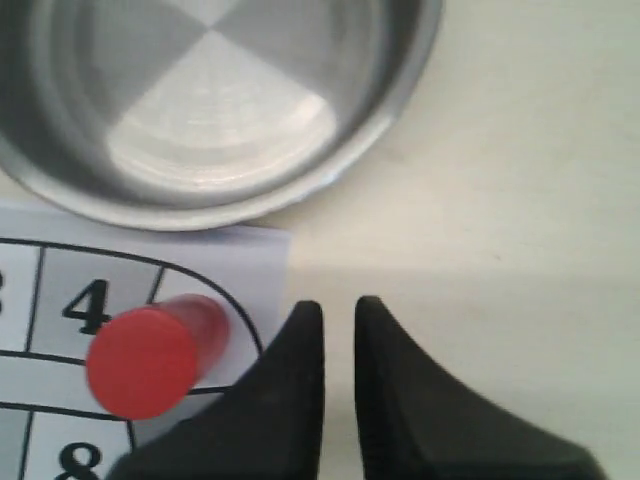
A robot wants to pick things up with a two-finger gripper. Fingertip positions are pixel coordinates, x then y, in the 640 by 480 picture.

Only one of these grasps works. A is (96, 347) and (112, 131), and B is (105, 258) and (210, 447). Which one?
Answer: B

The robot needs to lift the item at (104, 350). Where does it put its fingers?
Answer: [[130, 279], [211, 409]]

